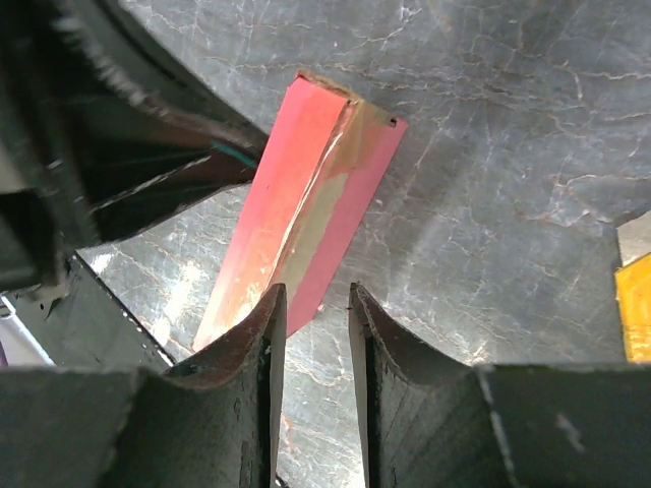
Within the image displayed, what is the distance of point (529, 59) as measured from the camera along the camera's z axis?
17.3 centimetres

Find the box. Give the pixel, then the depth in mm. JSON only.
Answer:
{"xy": [316, 295], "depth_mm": 216}

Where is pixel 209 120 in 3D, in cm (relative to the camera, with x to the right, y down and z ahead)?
(-3.8, -4.1, 13.0)

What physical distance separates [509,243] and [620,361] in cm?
6.9

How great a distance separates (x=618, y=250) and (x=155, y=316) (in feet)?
0.985

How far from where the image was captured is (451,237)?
0.200 m

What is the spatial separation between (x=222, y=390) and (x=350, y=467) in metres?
0.232

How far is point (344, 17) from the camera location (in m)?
0.208

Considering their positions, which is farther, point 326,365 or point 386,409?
point 326,365

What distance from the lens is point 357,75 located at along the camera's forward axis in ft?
0.688

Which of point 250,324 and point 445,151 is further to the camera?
point 445,151

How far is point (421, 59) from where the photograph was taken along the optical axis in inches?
7.63

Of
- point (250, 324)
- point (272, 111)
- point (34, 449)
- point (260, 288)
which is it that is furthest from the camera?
point (272, 111)

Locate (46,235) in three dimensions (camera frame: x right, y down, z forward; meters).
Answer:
(-0.081, -0.003, 0.114)

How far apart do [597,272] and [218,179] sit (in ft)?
0.548

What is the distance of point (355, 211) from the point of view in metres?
0.196

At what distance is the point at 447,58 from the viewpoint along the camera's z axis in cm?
18.8

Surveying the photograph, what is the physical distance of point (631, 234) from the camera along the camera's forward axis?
0.164 m
